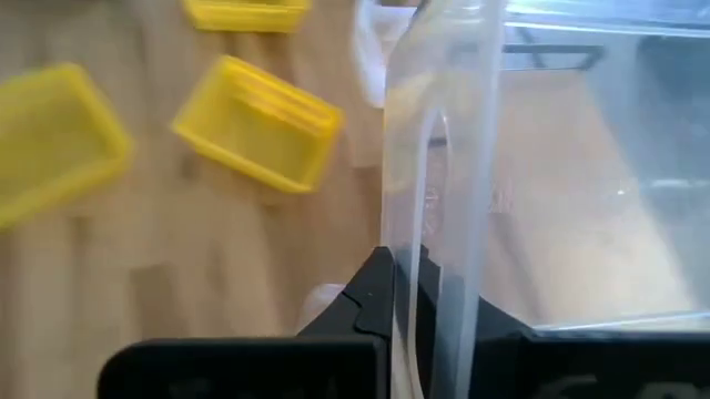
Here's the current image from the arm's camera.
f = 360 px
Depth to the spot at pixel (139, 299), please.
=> Close to 353 mm.
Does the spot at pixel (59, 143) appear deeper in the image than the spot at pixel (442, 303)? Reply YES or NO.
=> YES
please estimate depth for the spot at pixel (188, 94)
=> The spot at pixel (188, 94) sits about 435 mm away.
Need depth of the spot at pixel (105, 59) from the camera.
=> The camera is 417 mm from the spot at pixel (105, 59).
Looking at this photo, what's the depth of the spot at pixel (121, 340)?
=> Roughly 338 mm.
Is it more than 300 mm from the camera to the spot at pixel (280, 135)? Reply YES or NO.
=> YES
